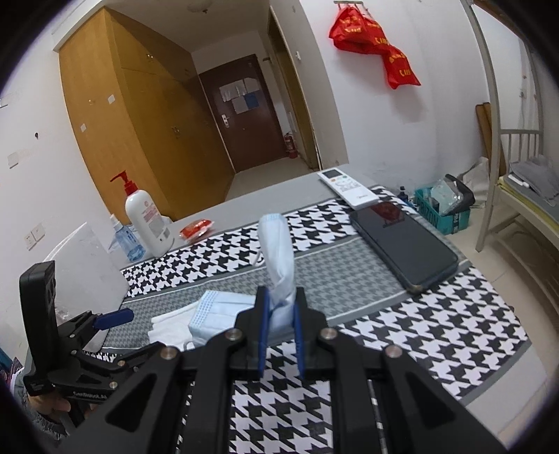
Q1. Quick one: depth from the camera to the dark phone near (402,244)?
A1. 8.8 inches

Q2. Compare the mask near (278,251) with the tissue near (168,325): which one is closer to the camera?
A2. the mask

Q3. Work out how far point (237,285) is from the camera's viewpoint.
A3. 10.8 inches

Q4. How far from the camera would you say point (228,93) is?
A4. 117.7 inches

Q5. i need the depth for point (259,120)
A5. 130.7 inches

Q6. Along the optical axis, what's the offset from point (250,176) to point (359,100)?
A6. -92.5 inches

